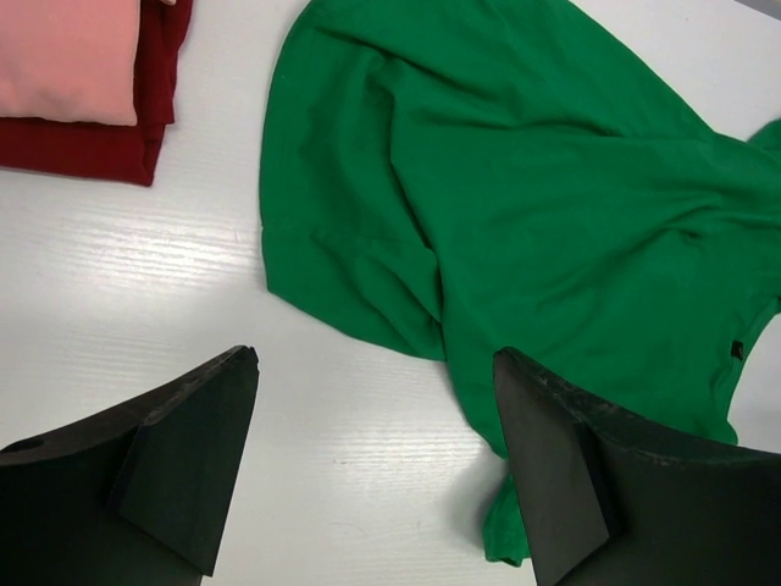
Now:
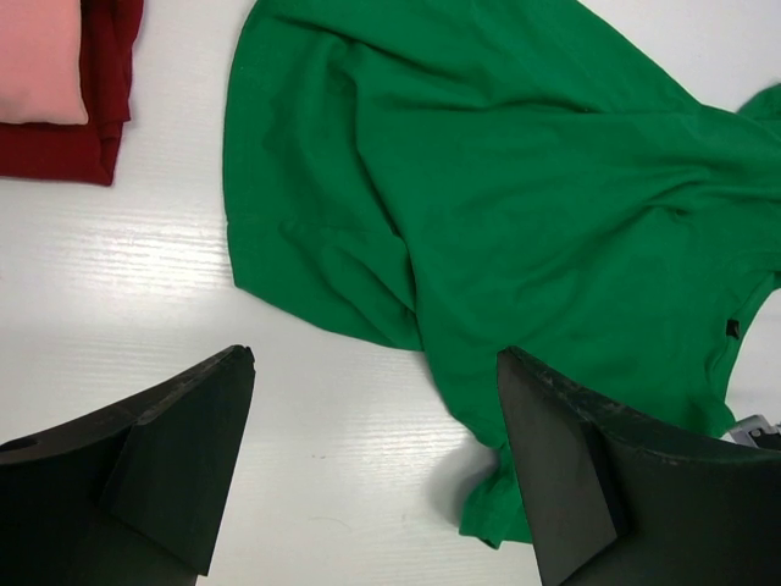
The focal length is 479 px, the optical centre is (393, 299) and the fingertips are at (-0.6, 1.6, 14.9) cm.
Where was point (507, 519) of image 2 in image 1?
[522, 534]
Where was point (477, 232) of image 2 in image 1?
[503, 247]
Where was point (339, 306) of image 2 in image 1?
[368, 314]
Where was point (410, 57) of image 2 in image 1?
[446, 75]
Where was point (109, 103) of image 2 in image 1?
[154, 105]
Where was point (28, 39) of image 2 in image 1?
[88, 42]
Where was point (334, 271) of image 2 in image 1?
[366, 280]
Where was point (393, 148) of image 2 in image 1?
[425, 162]
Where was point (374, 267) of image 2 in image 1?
[404, 278]
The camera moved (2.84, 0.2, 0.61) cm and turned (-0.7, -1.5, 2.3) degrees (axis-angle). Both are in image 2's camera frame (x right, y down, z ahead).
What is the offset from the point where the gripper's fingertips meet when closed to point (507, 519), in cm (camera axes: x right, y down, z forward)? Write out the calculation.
Same point in image 1: (522, 534)
Lens distortion: small
Without the rotation = (522, 534) rotated by (0.7, 1.5, -2.3) degrees = (544, 523)
Disparity in x = 544 - 507 = 37 px
Pixels from centre = 544 - 393 = 151 px
Depth = (focal length × move right - pixels from centre × move ahead) / disparity = (479 × 2.84 - 151 × 0.61) / 37 = (1360.36 - 92.11) / 37 = 1268.25 / 37 = 34.3 cm
Right of the camera ≈ 8.2 cm
Down from the camera ≈ 15.9 cm
Offset = (right, down, depth) - fingertips = (8.2, 15.9, 34.3) - (-0.6, 1.6, 14.9) = (8.8, 14.3, 19.4) cm
Is that point where the fingertips would close? no
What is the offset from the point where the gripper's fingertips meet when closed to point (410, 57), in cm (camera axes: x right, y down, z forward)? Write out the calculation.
Same point in image 1: (446, 75)
Lens distortion: small
Without the rotation = (446, 75) rotated by (0.7, 1.5, -2.3) degrees = (450, 65)
Disparity in x = 450 - 410 = 40 px
Pixels from centre = 450 - 393 = 57 px
Depth = (focal length × move right - pixels from centre × move ahead) / disparity = (479 × 2.84 - 57 × 0.61) / 40 = (1360.36 - 34.77) / 40 = 1325.59 / 40 = 33.1 cm
Right of the camera = (x - centre x) × depth / focal length = (410 - 393) × 33.1 / 479 = 1.2 cm
Down from the camera = (y - centre y) × depth / focal length = (57 - 299) × 33.1 / 479 = -16.7 cm
Offset = (right, down, depth) - fingertips = (1.2, -16.7, 33.1) - (-0.6, 1.6, 14.9) = (1.8, -18.3, 18.2) cm
Is that point where the fingertips would close? no
